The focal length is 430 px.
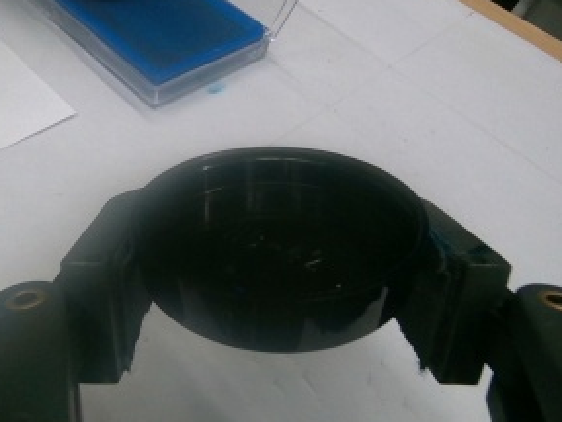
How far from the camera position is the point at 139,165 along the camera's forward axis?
0.180 metres

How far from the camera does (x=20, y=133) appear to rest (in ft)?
0.560

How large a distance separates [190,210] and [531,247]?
0.601 feet

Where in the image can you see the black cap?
(278, 254)

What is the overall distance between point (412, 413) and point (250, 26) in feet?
0.675

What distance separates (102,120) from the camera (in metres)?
0.189

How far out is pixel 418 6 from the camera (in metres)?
0.353

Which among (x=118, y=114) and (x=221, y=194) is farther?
(x=118, y=114)

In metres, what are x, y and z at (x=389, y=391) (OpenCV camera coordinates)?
(0.038, 0.064, 0.155)

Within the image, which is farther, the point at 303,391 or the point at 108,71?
the point at 108,71

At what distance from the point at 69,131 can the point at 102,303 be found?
0.446 feet

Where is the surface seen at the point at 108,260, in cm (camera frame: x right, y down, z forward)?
(-3.0, 0.9, 7.1)

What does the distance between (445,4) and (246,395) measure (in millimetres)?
361

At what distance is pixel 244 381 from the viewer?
5.55 inches

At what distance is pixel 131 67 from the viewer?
7.75 inches

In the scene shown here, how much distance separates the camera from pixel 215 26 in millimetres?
233

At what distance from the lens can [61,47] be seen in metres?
0.209

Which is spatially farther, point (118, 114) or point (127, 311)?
point (118, 114)
